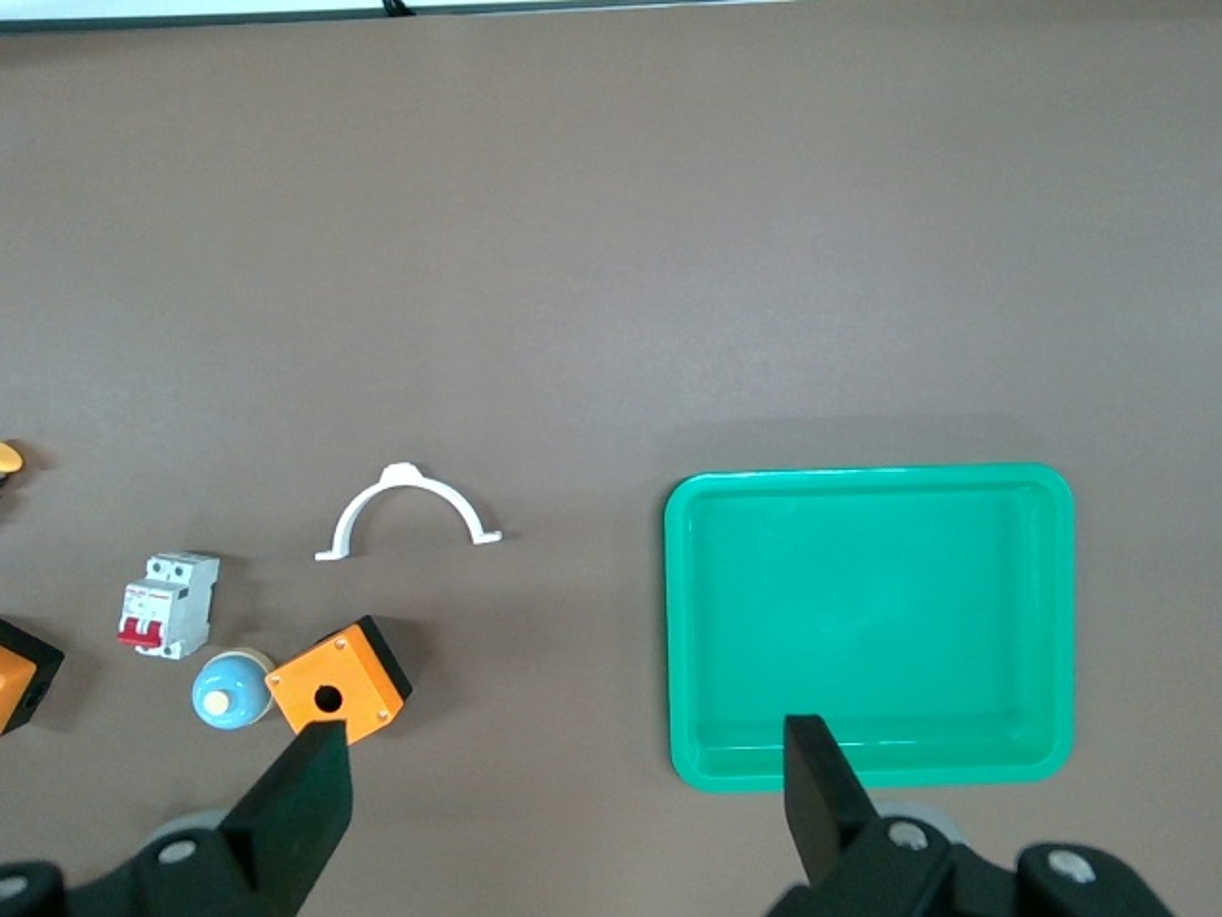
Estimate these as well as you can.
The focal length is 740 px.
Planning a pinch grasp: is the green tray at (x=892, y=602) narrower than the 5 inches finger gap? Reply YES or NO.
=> NO
